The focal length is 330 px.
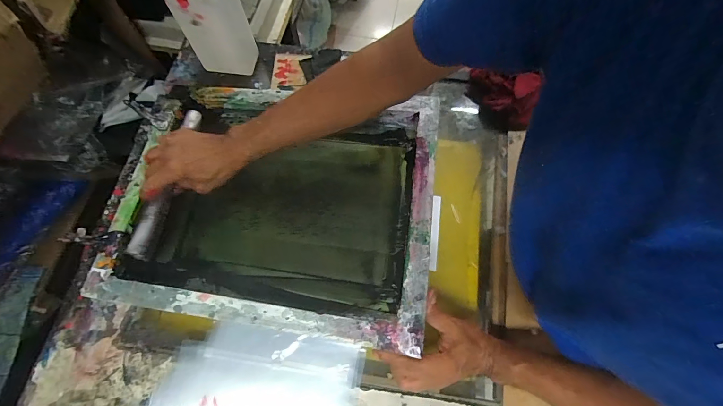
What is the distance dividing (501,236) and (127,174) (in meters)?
0.617

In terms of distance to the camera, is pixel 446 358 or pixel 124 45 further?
pixel 124 45

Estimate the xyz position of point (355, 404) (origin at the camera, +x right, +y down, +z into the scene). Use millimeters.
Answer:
(-8, 267, 437)

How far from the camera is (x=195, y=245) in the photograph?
0.487 metres

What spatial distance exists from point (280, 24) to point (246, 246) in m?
0.545

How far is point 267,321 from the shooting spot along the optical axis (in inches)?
15.70

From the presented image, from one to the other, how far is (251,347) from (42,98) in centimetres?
60.7

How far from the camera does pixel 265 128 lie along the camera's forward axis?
0.432 m

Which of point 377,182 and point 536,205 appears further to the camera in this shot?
point 377,182

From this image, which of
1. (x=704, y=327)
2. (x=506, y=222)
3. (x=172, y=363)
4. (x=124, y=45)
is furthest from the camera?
(x=124, y=45)

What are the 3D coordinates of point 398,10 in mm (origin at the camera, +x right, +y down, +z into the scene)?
(191, -1002, 1719)

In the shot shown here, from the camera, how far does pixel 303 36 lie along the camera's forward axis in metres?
1.421

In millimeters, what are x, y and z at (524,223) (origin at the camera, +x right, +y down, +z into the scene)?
(177, 22, 358)

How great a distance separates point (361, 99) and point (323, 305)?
0.273m

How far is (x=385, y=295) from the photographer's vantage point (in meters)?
0.432

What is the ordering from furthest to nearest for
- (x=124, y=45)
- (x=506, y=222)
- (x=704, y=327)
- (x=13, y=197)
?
(x=124, y=45), (x=13, y=197), (x=506, y=222), (x=704, y=327)

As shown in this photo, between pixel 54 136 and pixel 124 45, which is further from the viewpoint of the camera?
pixel 124 45

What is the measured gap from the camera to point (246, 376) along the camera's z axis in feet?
1.432

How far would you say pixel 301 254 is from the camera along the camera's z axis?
467 millimetres

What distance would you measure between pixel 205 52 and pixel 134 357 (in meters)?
0.493

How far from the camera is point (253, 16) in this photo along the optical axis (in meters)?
0.697

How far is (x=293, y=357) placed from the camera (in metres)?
0.449

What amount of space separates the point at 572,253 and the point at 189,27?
60.7cm
